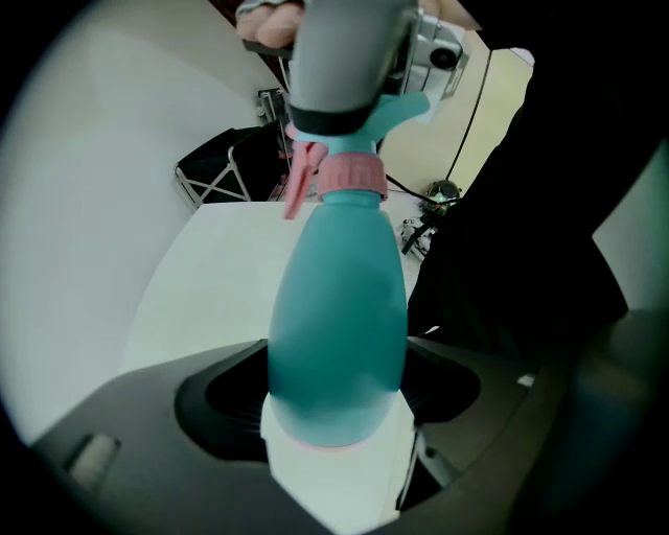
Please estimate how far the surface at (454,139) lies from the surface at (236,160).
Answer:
180.8 centimetres
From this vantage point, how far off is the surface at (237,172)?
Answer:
The surface at (237,172) sits about 72.0 centimetres away.
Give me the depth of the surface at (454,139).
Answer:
The surface at (454,139) sits about 103.0 centimetres away.
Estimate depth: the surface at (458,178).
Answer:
Approximately 134.5 centimetres.
